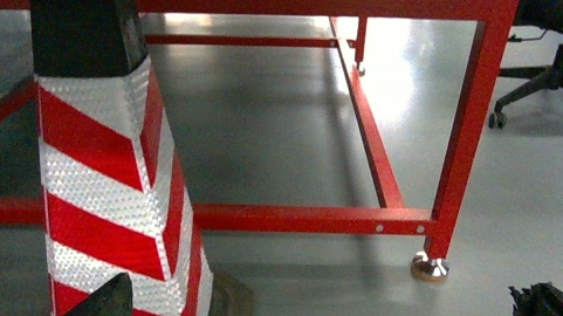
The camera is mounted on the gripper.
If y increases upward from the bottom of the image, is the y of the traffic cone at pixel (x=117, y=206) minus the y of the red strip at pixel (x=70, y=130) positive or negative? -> negative
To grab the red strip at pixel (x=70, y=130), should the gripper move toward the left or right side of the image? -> left
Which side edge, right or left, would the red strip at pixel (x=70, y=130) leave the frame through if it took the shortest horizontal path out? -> left
